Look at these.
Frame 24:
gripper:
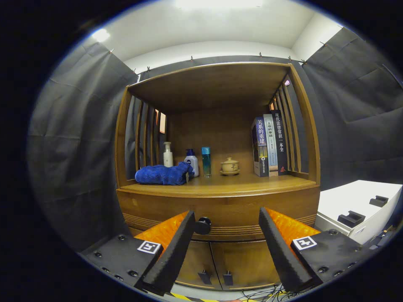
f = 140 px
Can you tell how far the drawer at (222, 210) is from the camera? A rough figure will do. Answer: 27 centimetres.
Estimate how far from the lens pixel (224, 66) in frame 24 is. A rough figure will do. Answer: 34 centimetres.
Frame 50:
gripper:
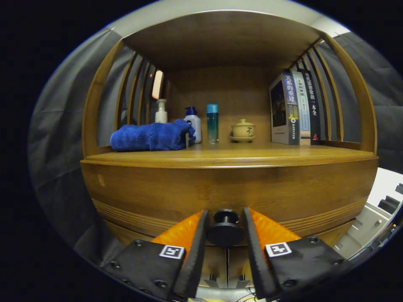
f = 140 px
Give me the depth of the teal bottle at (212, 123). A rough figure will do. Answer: 44 centimetres.
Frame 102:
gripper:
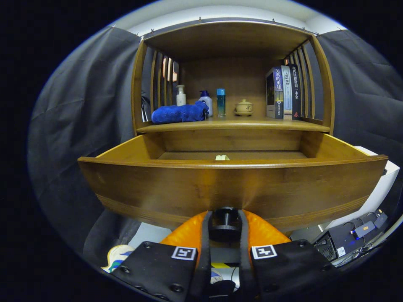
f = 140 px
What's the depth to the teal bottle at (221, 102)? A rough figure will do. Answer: 58 centimetres.
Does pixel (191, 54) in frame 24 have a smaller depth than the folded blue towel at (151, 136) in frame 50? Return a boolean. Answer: False
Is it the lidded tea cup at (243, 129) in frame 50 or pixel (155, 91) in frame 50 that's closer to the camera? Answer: The lidded tea cup at (243, 129) in frame 50.
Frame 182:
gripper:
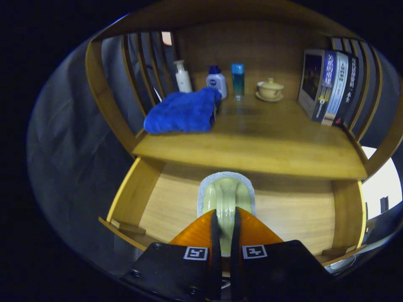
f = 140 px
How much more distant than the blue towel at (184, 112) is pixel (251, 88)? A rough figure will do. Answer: 13 centimetres.
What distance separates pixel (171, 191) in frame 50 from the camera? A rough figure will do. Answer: 16 centimetres.
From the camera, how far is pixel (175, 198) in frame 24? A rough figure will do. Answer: 30 centimetres.
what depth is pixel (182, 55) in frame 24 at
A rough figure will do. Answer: 121 centimetres.
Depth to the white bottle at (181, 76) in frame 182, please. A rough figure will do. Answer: 40 centimetres.
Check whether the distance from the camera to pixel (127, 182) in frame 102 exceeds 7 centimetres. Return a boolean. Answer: True
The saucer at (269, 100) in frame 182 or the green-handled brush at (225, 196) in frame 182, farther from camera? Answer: The saucer.
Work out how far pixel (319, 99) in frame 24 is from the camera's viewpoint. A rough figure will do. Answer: 80 centimetres.
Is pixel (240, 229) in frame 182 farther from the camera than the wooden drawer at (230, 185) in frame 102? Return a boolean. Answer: False
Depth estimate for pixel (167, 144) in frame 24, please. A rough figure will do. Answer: 67 centimetres.
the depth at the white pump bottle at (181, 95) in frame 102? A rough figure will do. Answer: 60 centimetres.
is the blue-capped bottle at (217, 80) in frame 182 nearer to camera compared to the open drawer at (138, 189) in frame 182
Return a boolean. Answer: False
